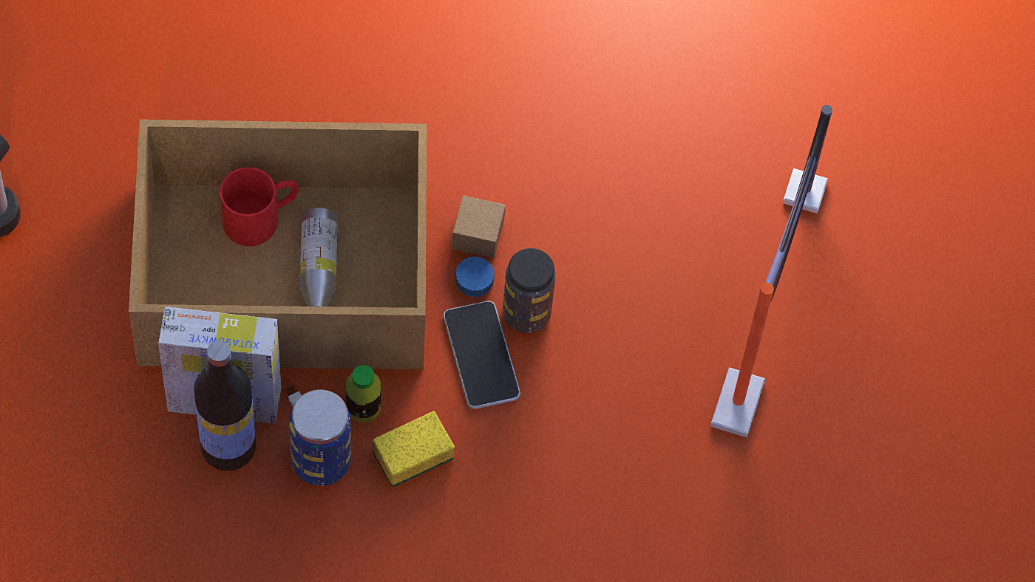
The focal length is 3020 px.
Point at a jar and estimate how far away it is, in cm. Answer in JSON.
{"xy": [528, 290], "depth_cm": 415.6}
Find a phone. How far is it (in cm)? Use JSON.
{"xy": [481, 354], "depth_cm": 424.5}
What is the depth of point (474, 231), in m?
4.287
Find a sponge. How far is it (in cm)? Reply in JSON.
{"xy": [413, 449], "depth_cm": 414.0}
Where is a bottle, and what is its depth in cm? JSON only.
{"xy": [225, 411], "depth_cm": 398.8}
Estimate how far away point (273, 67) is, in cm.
445.4
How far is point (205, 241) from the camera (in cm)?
431.4
